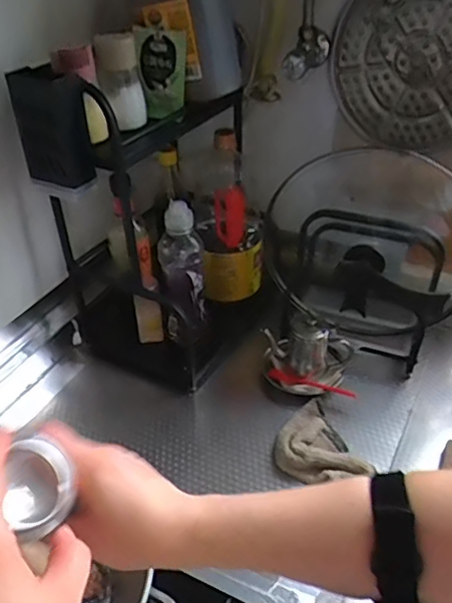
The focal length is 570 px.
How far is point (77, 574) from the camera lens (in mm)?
278

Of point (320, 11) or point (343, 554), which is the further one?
point (320, 11)

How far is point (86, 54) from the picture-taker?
71.6 cm

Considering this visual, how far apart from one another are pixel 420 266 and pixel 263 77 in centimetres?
42.6

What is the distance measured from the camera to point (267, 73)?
3.028 feet

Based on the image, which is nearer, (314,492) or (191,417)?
(314,492)

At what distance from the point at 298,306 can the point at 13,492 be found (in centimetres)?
76.4

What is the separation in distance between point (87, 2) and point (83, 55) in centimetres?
21.4

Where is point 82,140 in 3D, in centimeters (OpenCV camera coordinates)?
(-17.7, -19.6, 72.0)

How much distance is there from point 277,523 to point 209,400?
603 millimetres

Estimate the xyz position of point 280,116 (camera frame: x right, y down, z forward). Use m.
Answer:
(0.087, -0.296, 0.954)

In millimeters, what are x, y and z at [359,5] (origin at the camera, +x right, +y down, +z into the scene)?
(184, -407, 835)

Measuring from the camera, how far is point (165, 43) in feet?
2.62

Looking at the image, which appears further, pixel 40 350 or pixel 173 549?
pixel 40 350

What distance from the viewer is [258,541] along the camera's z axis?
12.80 inches

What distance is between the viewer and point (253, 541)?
326mm

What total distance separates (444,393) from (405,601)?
693mm

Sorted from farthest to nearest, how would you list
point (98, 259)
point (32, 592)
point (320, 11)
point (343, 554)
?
point (98, 259)
point (320, 11)
point (343, 554)
point (32, 592)

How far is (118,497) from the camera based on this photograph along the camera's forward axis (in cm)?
34.7

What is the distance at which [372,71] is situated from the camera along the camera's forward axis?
88.1cm

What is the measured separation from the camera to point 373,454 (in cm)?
80.3

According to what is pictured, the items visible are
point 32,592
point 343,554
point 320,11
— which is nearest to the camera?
point 32,592

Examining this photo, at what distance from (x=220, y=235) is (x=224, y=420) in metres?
0.31
